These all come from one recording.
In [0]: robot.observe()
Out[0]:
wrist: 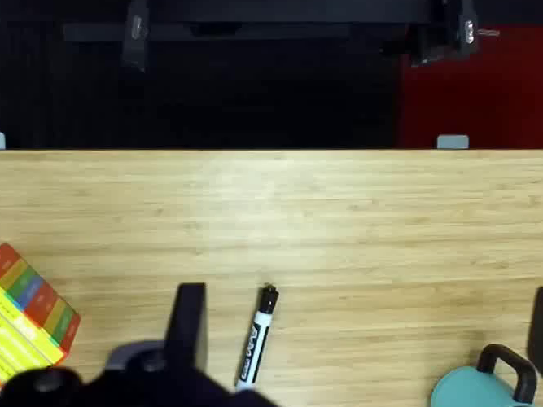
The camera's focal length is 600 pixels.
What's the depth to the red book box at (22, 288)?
525 mm
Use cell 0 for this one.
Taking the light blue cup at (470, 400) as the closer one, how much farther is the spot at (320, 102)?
806 mm
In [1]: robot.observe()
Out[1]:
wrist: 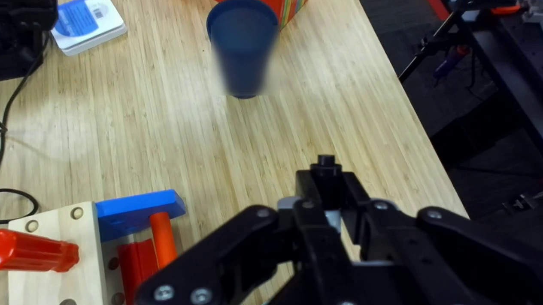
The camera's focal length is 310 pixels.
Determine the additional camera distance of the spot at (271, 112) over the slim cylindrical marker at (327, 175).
304 mm
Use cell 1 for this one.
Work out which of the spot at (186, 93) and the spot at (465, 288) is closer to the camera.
The spot at (465, 288)
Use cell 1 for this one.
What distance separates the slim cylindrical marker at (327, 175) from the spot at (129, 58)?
427 mm
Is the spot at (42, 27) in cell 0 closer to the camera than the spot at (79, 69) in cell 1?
No
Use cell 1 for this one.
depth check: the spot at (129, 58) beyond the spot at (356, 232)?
Yes
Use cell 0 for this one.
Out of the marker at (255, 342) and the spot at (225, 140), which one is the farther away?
The spot at (225, 140)
